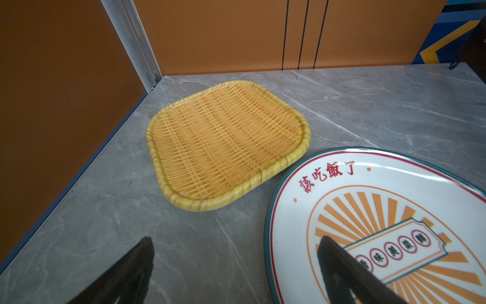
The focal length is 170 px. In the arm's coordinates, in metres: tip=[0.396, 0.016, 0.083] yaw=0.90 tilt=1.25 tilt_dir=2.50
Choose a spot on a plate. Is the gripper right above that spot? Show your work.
Plate: pixel (404, 214)
Spot straight below the gripper: (242, 276)
Offset right in the image: about 0.153 m
Offset up in the image: about 0.039 m
Image right, in the arm's axes = (cos(yaw), sin(yaw)) = (cos(0.90), sin(0.90)) = (0.622, 0.783)
Image up, in the arm's axes = (-sin(yaw), cos(yaw)) = (-0.783, 0.622)
Move = offset right * image right + offset up * image up = 0.153 * (0.622, 0.783) + 0.039 * (-0.783, 0.622) = (0.065, 0.144) m
Goal = tip + move = (0.396, 0.016) + (0.065, 0.144) = (0.461, 0.160) m
Distance to move = sqrt(0.065^2 + 0.144^2) = 0.158 m
Lined up (within 0.02 m)? 0.158 >= 0.02, so no
